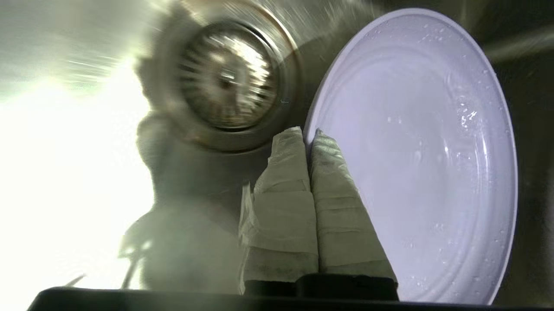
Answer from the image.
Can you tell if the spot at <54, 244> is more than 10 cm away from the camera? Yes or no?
Yes.
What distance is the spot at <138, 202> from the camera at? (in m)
0.201 m.
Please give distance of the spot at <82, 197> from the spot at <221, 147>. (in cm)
10.2 cm.
